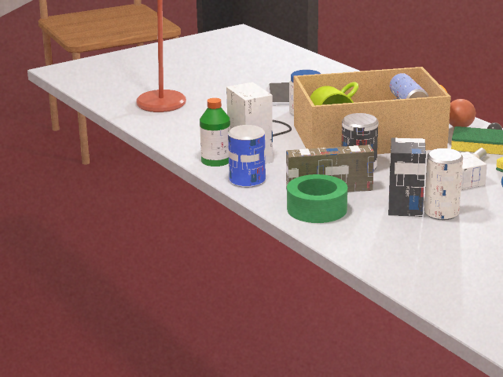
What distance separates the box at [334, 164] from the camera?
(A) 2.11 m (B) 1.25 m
(A) 2.11 m
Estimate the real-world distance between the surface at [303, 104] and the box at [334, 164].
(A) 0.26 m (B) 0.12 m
(A) 0.26 m
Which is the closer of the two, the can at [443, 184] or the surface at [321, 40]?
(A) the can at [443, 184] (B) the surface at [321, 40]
(A) the can at [443, 184]
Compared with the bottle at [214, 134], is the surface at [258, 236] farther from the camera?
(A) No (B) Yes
(B) Yes
